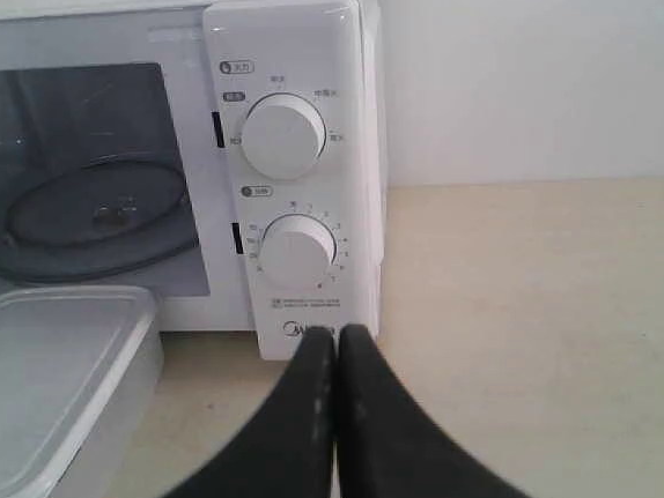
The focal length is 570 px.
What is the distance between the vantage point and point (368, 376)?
3.74 inches

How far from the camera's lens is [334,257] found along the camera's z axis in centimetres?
34.8

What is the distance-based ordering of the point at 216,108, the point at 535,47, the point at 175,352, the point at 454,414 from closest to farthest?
1. the point at 216,108
2. the point at 454,414
3. the point at 175,352
4. the point at 535,47

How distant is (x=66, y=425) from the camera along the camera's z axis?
1.056 feet

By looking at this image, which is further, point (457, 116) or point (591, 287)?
point (457, 116)

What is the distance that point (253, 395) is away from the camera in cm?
41.0

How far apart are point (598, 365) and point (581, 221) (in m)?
0.22

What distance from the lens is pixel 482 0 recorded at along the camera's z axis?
1.883 feet

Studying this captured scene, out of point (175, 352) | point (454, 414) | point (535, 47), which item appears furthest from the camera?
point (535, 47)

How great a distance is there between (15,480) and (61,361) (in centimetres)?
9.1

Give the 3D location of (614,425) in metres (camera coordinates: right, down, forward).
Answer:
(0.174, 0.108, 0.359)

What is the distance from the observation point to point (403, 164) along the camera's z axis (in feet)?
2.21

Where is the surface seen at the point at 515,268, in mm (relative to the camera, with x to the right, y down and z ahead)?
(166, 18, 519)

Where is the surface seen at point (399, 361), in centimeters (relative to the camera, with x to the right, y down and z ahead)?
(5.0, 8.3, 42.7)

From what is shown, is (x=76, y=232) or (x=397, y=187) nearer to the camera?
(x=76, y=232)

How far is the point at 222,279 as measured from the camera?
1.303 ft

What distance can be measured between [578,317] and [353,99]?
27.0 centimetres

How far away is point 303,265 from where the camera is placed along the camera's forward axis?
34.0 centimetres

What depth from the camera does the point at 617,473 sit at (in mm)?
330

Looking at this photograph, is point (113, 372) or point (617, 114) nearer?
point (113, 372)

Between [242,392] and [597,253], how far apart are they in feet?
1.13

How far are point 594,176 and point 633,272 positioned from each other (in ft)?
0.66

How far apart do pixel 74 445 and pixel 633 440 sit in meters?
0.32
